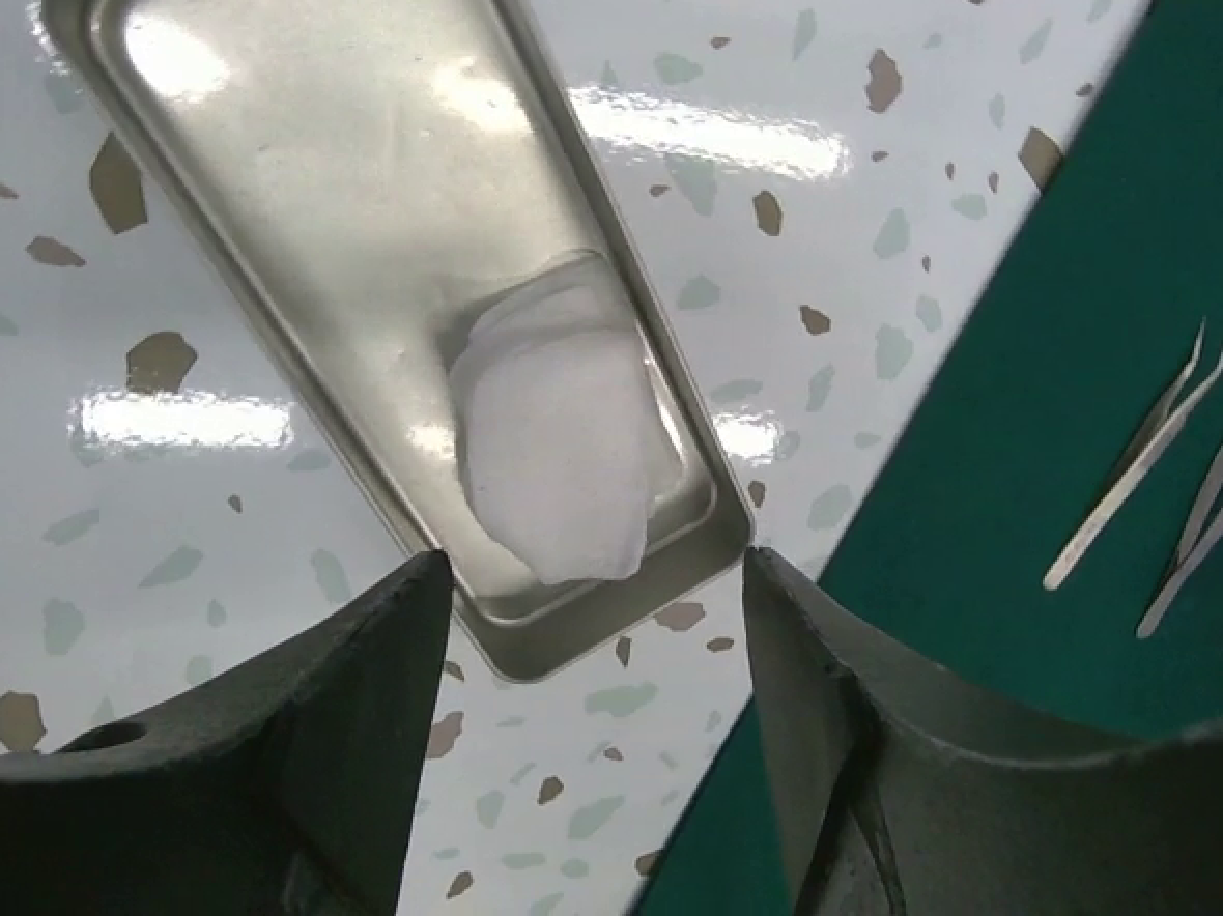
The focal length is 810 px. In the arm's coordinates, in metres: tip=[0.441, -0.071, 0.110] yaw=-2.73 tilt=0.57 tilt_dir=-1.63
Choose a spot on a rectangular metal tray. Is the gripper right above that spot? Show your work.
Rectangular metal tray: pixel (276, 173)
Going straight down, the gripper lands at: (524, 416)
Gap right in the image ≈ -0.056 m
Gap up in the image ≈ 0.064 m
Image right, in the arm's axes = (cos(yaw), sin(yaw)) = (cos(-2.73), sin(-2.73)) = (-0.916, -0.400)
Image up, in the arm's axes = (-sin(yaw), cos(yaw)) = (0.400, -0.916)
Move = gap right × image right + gap up × image up = -0.056 × (-0.916, -0.400) + 0.064 × (0.400, -0.916) = (0.077, -0.036) m
New position = tip + move = (0.441, -0.071) + (0.077, -0.036) = (0.518, -0.107) m
Distance to move = √(0.077² + (-0.036)²) = 0.085 m
Lined up (within 0.02 m)? 0.085 ≥ 0.02, so no
